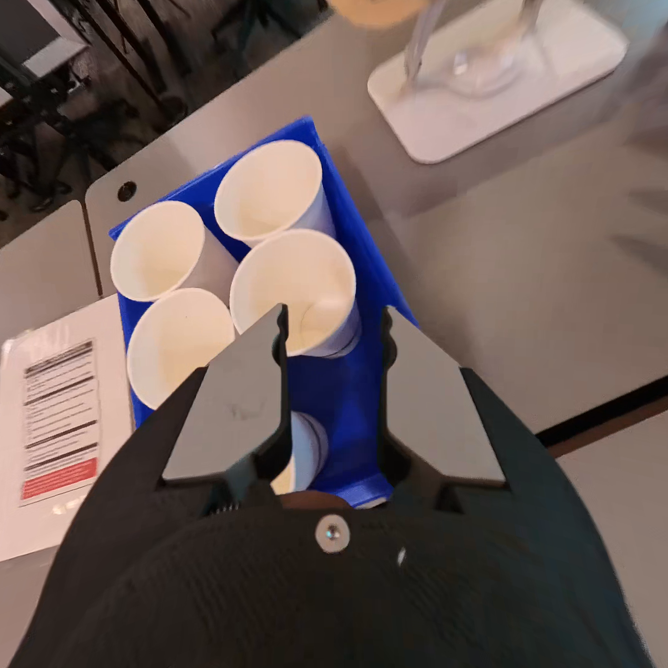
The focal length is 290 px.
Please compare the spot at pixel (527, 325) and the blue plastic bin located at (367, 246) and say which is nearer to the camera.
Options: the blue plastic bin located at (367, 246) | the spot at pixel (527, 325)
the blue plastic bin located at (367, 246)
Camera-to-spot at pixel (539, 572) range?
Options: 4.7 cm | 2.2 cm | 10.0 cm
4.7 cm
Estimate depth: the spot at pixel (366, 383).
Options: 57.7 cm | 27.3 cm
27.3 cm
